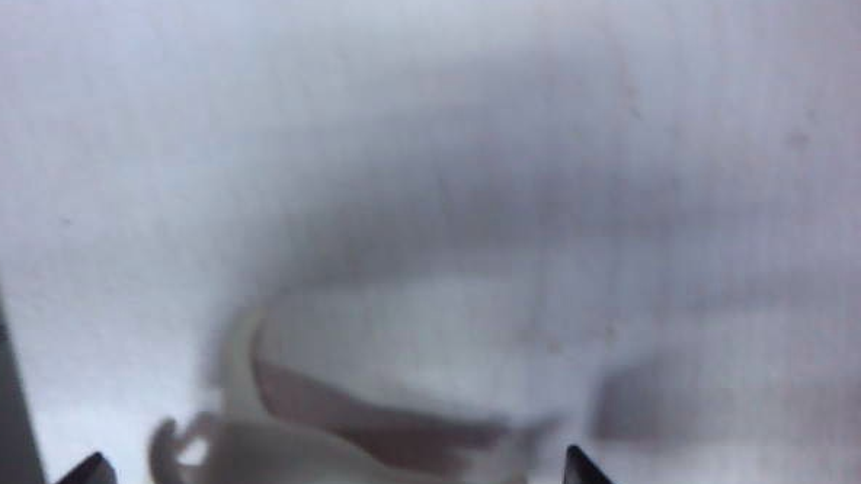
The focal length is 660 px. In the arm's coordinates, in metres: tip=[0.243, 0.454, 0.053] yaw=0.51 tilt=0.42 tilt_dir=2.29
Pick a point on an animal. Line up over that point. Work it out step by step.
Animal: pixel (310, 471)
Spot straight below the gripper: (361, 405)
Gap right in the picture ≈ -0.008 m
Gap up in the picture ≈ -0.007 m
Picture right, in the arm's axes = (cos(yaw), sin(yaw)) = (cos(0.51), sin(0.51)) = (0.873, 0.488)
Picture up, in the arm's axes = (-sin(yaw), cos(yaw)) = (-0.488, 0.873)
Move = gap right × picture right + gap up × picture up = -0.008 × (0.873, 0.488) + (-0.007) × (-0.488, 0.873) = (-0.004, -0.010) m
New position = tip + move = (0.243, 0.454) + (-0.004, -0.010) = (0.239, 0.444) m
Length of the move = √((-0.004)² + (-0.010)²) = 0.011 m
Lined up to begin with (within 0.02 m)? 0.011 < 0.02, so yes
